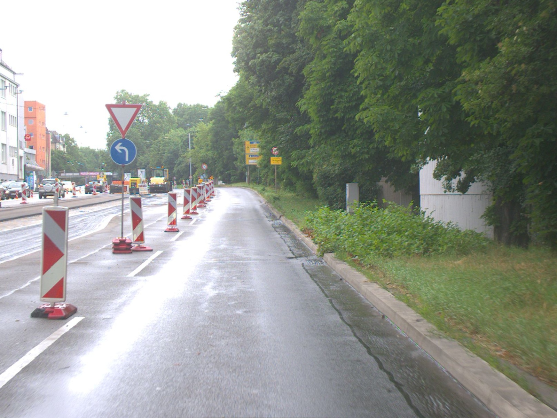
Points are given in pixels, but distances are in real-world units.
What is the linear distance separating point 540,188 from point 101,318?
10.3m

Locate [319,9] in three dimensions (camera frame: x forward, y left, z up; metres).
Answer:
(40.90, -1.42, 6.79)

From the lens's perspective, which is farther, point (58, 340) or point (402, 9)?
point (402, 9)

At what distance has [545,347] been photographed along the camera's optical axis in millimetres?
9195

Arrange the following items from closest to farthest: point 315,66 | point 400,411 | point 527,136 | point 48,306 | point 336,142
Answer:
point 400,411 < point 48,306 < point 527,136 < point 336,142 < point 315,66

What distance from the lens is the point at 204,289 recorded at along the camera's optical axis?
1704 centimetres

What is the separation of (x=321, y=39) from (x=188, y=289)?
2686cm

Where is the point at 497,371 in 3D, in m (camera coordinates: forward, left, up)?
(9.02, -1.65, -1.22)

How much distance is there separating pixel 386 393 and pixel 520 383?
1.04m

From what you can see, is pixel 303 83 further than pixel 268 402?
Yes

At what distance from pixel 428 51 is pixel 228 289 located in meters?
9.42

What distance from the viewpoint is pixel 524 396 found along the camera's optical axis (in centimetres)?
796

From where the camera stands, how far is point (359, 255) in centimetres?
2220

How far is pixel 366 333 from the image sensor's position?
1228 cm

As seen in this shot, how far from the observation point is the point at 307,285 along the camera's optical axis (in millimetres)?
17997

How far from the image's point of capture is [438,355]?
10.6m

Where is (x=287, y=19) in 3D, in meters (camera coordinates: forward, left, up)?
(51.76, -0.38, 8.16)

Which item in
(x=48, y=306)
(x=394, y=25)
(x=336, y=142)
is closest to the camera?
(x=48, y=306)

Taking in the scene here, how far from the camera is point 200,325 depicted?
12.7 m

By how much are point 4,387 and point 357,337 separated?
4.20 meters

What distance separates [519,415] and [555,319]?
3.90 m

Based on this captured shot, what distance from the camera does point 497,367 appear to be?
910 cm

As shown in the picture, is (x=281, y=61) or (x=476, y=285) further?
(x=281, y=61)
